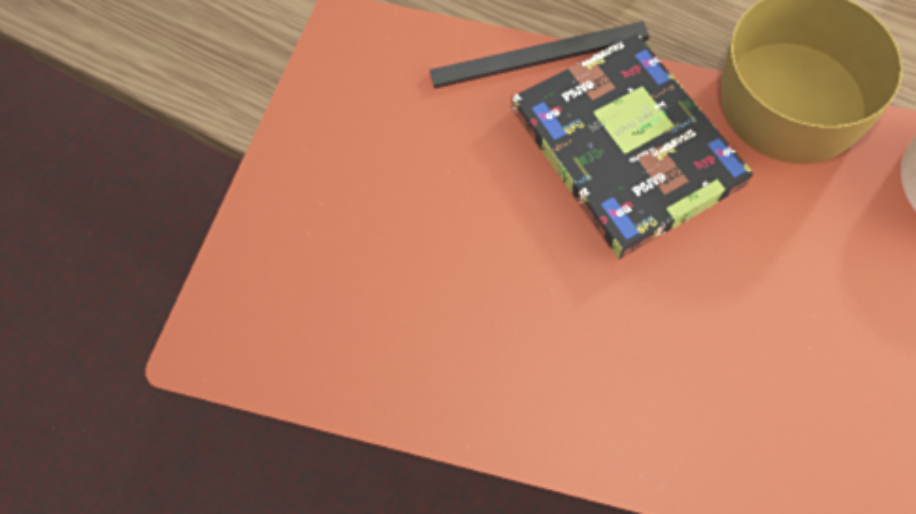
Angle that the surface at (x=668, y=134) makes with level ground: 0°
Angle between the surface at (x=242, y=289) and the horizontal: 0°
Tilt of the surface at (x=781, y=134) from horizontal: 87°
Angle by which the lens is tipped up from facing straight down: 23°
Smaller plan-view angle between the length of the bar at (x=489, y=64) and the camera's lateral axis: 14°
